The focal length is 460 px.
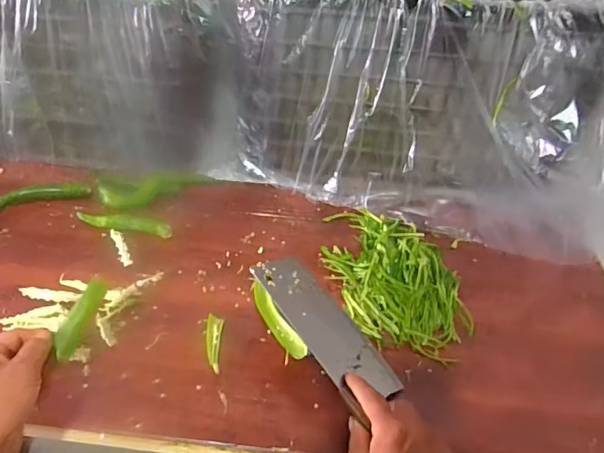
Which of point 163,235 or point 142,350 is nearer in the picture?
point 142,350

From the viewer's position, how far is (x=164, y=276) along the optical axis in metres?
0.550

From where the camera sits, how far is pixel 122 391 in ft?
1.465

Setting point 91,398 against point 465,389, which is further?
point 465,389

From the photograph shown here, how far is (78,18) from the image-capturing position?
1.758ft

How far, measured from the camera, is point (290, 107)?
0.651 meters

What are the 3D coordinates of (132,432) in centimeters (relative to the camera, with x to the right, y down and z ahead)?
(-15.9, 19.4, 42.0)

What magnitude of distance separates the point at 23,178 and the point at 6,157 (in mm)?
65

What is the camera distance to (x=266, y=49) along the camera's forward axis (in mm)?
564

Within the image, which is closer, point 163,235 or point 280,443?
point 280,443

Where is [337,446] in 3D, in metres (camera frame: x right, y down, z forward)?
(0.032, 0.206, 0.435)

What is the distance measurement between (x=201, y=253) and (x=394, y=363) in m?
0.269

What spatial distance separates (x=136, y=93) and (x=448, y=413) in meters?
0.528

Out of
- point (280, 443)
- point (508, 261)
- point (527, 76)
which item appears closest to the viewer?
point (280, 443)

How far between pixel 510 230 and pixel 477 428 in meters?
0.283

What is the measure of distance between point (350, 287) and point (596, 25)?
15.43 inches

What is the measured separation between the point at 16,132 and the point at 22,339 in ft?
1.277

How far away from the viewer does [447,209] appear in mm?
667

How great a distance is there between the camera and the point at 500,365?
1.704 feet

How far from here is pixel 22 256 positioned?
551 millimetres

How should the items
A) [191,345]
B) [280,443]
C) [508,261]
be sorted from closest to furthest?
1. [280,443]
2. [191,345]
3. [508,261]

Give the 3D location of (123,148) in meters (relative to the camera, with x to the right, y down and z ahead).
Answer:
(-0.266, -0.116, 0.665)

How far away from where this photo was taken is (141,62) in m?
0.557
